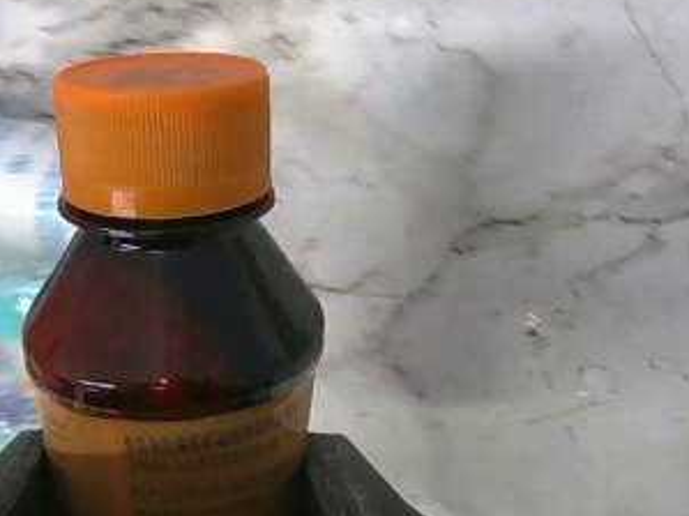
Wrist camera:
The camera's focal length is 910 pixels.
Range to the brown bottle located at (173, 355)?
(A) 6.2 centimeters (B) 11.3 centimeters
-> (B)
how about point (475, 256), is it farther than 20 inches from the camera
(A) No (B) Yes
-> (A)
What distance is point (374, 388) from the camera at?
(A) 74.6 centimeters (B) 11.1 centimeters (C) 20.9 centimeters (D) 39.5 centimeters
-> (C)
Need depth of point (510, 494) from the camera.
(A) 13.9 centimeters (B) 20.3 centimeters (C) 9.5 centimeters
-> (B)
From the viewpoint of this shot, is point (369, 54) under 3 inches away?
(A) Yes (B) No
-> (B)
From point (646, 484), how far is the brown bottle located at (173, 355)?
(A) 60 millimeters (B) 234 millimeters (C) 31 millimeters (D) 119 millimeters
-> (D)
